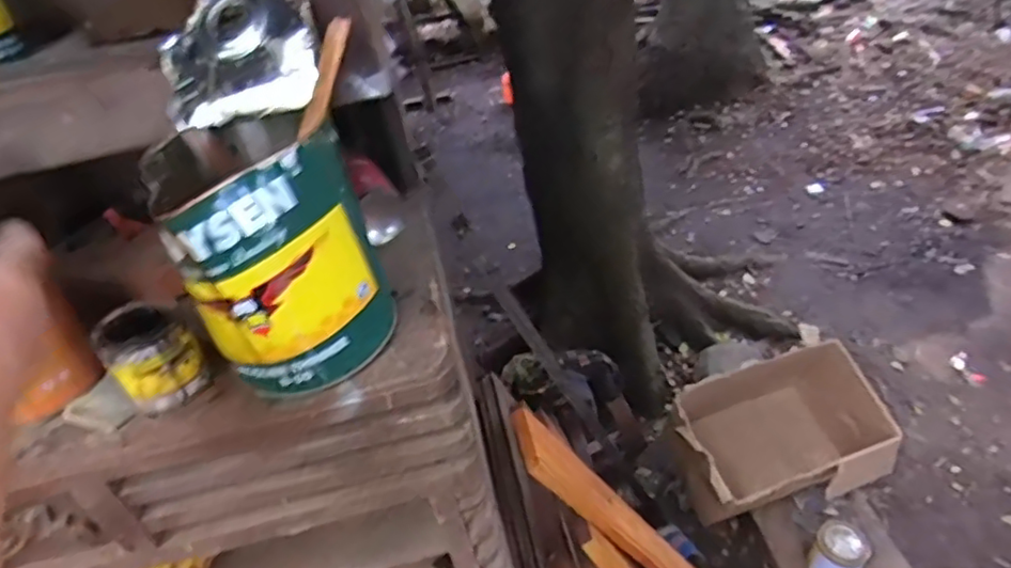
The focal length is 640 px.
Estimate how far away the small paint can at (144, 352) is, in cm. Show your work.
Edges: (116, 309), (187, 401)
Actual size ≈ 10.4 cm
Size in the image = √((187 − 116)² + (401 − 309)²) = 116 px
Distance from the camera = focal length × actual size / size in the image = 640 × 10.4 / 116 = 57.4 cm
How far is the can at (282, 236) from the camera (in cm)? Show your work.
Edges: (228, 122), (321, 390)
Actual size ≈ 24.3 cm
Size in the image = √((321 − 228)² + (390 − 122)²) = 284 px
Distance from the camera = focal length × actual size / size in the image = 640 × 24.3 / 284 = 54.8 cm
